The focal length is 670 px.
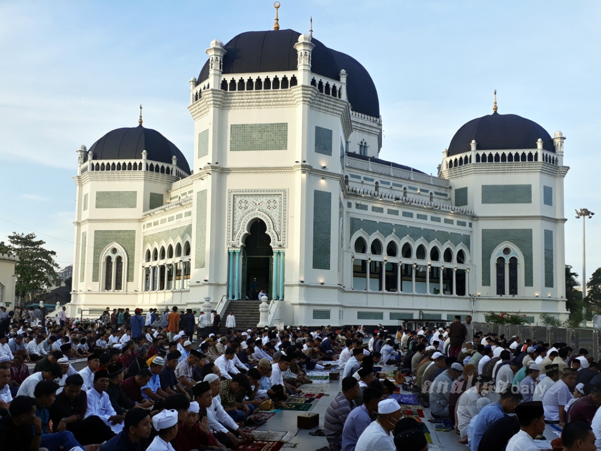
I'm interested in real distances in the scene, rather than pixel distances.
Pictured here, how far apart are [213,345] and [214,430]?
6.63m

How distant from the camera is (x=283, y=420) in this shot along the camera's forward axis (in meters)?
11.1

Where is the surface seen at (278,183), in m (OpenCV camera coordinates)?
(-0.96, -1.83, 28.95)

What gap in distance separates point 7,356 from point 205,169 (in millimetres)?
16307

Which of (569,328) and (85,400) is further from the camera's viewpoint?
(569,328)

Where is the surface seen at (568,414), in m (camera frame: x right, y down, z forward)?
(3.51, 2.48, 8.75)

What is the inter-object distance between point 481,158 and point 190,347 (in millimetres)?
27614

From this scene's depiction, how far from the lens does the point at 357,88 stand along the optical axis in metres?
41.9

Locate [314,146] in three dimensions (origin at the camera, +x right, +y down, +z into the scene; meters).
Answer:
(0.62, -3.45, 29.19)

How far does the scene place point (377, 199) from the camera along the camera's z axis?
114 feet

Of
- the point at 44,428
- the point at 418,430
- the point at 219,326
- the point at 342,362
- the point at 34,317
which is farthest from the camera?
the point at 34,317

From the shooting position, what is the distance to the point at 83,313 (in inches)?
1540

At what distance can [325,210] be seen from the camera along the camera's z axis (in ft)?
95.6

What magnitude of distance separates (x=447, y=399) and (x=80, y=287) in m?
33.1

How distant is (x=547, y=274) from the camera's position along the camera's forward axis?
37896 mm

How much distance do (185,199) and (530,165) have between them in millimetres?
19609

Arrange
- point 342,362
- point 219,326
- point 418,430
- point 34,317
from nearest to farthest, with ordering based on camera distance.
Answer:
point 418,430, point 342,362, point 219,326, point 34,317

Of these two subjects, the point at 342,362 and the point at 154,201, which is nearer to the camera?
the point at 342,362

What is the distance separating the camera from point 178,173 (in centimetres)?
4144

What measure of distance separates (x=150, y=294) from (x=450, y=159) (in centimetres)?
1949

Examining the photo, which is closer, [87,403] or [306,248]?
[87,403]

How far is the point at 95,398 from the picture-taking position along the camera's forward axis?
27.4 ft

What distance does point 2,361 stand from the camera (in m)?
8.93
